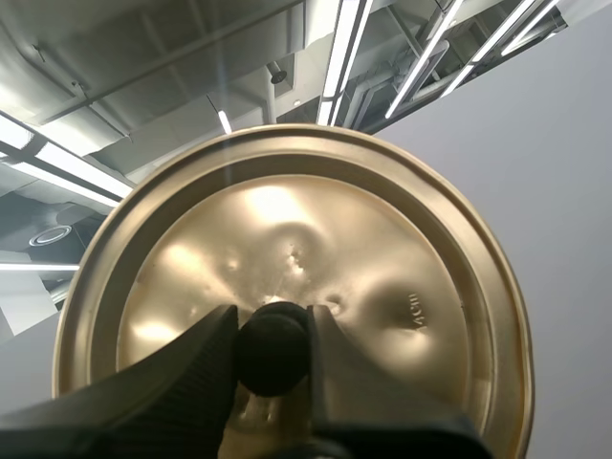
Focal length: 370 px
Can you tell how far the spot at (249, 35) is from the camera in feet? Answer in JSON.

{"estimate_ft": 6.6}

Can you tell how far the spot at (59, 106) is from the camera in feet? Answer in JSON.

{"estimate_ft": 6.1}

Can you tell how far the spot at (23, 229) is from the camera in feet? Answer in JSON.

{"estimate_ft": 7.8}

Can you tell how far the spot at (6, 239) is from the camera in feet? Answer in JSON.

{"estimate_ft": 7.7}

Can you tell how far the spot at (11, 80) is from the camera in feet? Answer in JSON.

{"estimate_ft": 5.4}

